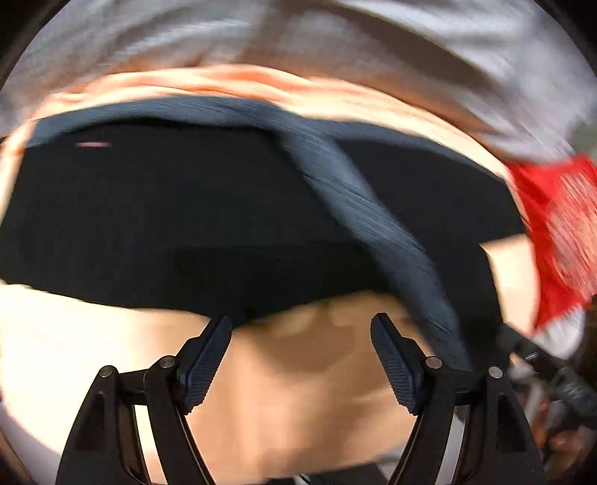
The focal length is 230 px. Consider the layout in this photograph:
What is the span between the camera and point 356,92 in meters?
0.204

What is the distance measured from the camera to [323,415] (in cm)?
13.6

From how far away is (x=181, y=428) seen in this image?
41mm

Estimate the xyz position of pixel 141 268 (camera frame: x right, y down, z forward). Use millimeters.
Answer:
(-102, 9, 121)

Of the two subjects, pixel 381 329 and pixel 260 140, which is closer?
pixel 381 329

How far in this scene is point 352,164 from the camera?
17.5cm

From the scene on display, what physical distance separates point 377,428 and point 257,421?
9.9cm

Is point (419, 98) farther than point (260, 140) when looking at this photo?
Yes

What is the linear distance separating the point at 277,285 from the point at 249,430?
0.106m

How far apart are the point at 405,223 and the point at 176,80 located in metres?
0.255

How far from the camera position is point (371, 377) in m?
0.152

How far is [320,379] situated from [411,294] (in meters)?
0.096

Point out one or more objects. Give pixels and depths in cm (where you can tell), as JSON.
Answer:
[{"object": "dark navy fabric pants", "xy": [168, 209], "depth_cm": 13.2}, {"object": "bright red cloth", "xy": [552, 224]}, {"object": "rumpled pale grey cloth", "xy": [429, 49]}]

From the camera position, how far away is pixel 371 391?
14.9 cm

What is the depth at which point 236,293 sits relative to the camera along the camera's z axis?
139mm

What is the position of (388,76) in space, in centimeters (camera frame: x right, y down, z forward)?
(10.8, -22.0, 20.8)

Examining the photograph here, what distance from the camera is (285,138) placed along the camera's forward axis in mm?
166

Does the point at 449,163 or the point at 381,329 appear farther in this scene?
the point at 449,163
